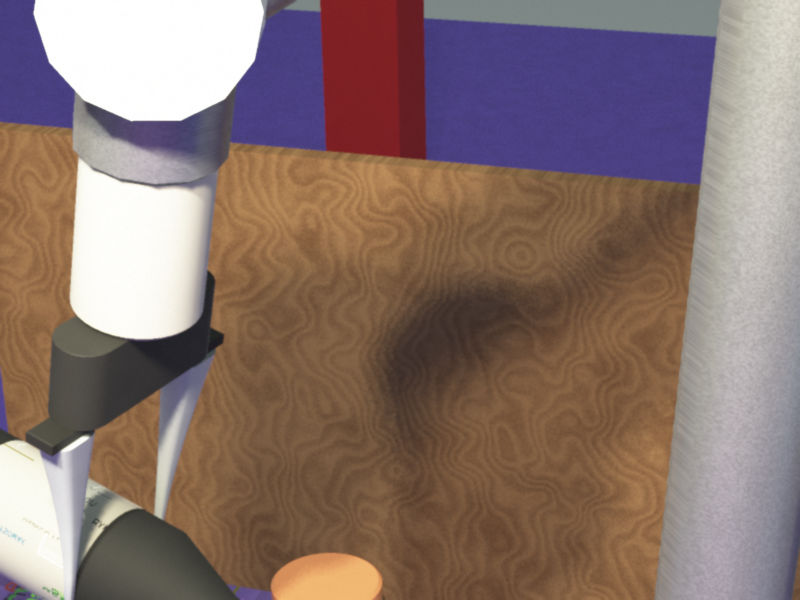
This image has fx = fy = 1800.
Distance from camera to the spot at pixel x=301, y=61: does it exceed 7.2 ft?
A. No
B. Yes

B

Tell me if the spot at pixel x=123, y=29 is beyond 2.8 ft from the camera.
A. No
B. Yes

A

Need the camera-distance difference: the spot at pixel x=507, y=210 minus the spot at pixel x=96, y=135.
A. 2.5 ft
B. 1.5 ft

A

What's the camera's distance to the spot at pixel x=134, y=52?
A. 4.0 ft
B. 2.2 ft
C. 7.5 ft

B

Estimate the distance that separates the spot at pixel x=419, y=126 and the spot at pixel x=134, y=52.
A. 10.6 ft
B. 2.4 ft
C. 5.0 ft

A

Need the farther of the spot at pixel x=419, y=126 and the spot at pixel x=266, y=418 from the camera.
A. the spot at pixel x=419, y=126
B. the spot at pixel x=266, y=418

A

